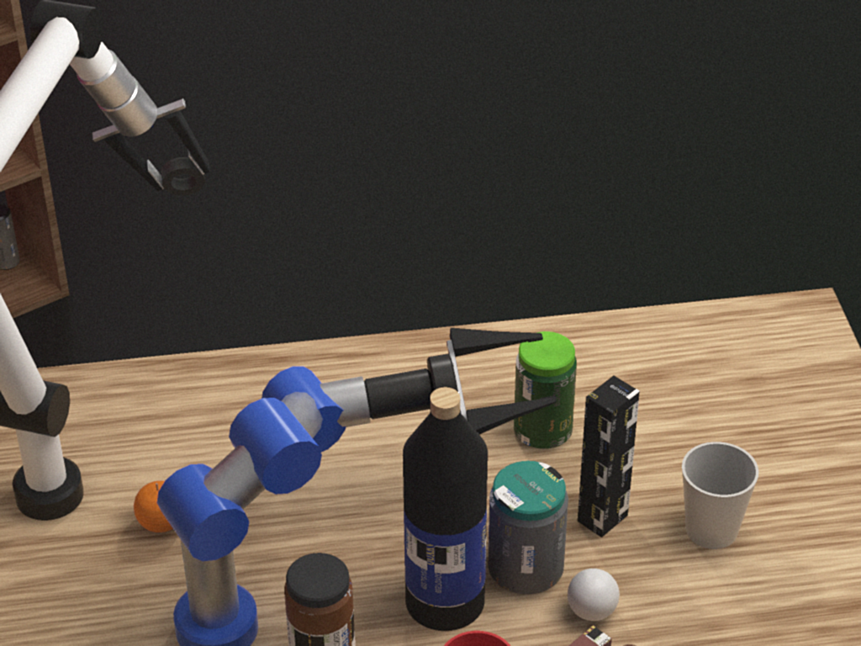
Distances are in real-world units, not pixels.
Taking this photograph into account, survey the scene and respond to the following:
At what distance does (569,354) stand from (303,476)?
1.345 feet

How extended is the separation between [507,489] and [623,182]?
2.139 metres

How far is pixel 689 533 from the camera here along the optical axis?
2.195m

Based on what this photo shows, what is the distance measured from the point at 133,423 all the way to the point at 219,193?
5.938 feet

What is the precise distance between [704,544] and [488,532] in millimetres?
255

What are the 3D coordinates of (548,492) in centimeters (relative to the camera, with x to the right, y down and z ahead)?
(12.7, 18.2, 206.9)

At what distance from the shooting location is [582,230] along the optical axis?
13.152ft

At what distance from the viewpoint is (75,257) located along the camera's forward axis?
3949mm

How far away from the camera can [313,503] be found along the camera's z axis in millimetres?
2242

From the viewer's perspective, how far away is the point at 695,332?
2.460 m

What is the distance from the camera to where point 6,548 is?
2192 millimetres

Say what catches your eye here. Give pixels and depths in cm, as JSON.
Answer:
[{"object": "ball", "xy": [593, 594], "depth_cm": 207.3}]

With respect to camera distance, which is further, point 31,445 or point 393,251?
point 393,251

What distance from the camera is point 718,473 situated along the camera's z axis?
2.194 m

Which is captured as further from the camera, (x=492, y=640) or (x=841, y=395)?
(x=841, y=395)

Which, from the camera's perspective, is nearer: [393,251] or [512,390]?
[512,390]

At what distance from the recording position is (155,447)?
2310mm

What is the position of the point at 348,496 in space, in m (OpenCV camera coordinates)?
(-0.096, 0.203, 2.250)
